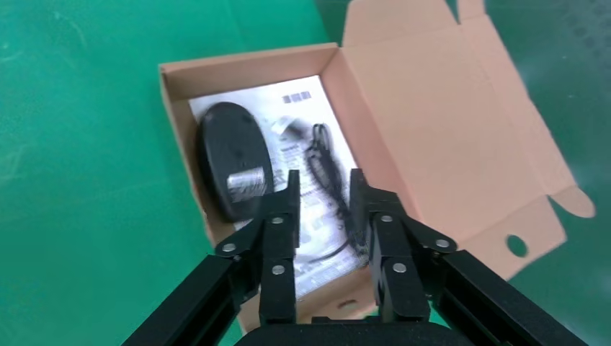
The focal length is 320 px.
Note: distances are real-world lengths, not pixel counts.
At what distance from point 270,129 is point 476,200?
22.0 cm

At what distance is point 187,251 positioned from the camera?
0.259 meters

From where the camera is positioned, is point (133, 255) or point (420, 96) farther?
point (420, 96)

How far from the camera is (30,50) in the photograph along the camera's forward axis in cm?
26.3

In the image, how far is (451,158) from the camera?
12.54 inches

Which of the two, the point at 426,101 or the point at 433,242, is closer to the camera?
the point at 433,242

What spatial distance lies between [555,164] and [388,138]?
214mm

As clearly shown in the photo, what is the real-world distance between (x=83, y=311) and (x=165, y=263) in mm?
59

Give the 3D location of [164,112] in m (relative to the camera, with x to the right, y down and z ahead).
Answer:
(-0.131, -0.059, 0.288)

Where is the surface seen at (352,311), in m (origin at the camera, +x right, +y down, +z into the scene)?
(0.038, 0.113, 0.261)

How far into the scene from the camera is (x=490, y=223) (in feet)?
1.016

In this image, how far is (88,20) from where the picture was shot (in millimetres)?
291

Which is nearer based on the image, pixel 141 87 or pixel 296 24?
pixel 141 87

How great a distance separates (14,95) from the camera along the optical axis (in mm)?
247

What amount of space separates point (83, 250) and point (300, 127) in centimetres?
21.9

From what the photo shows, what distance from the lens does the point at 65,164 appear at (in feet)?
0.800

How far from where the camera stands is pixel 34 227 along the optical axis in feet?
0.734

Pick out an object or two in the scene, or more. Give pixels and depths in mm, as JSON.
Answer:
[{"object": "mouse", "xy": [229, 158], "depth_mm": 268}]
